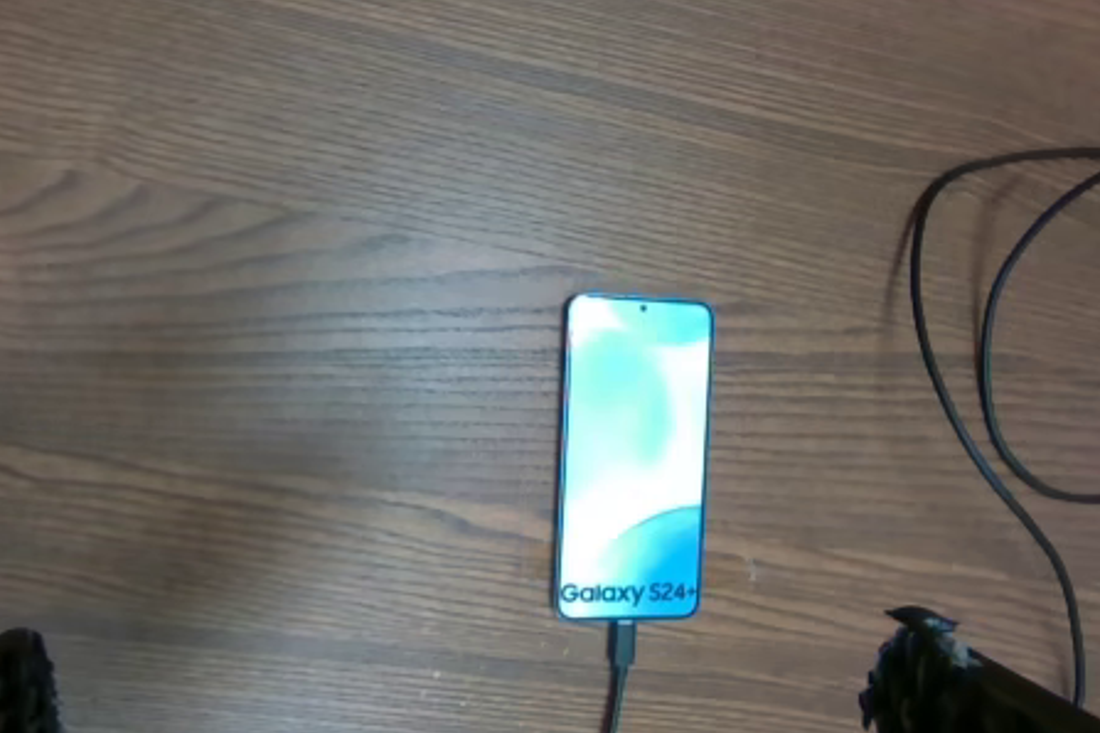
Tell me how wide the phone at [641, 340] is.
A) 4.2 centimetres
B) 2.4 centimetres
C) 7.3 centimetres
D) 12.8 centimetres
C)
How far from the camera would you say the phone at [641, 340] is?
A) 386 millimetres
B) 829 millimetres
A)
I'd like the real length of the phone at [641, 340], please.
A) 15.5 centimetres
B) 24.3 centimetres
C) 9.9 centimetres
A)
